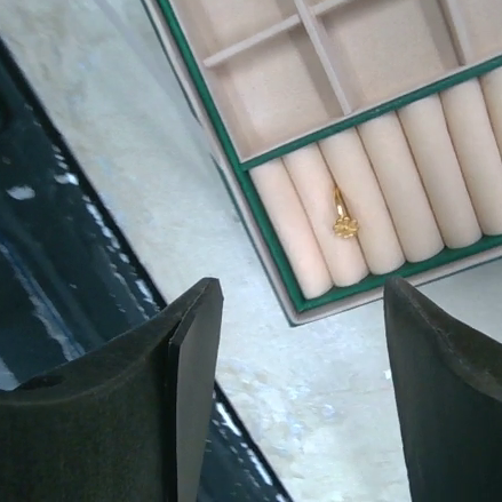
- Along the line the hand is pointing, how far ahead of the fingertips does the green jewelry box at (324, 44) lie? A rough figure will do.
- 9 cm
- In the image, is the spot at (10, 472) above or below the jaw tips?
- below
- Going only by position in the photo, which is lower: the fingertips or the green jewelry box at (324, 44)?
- the fingertips
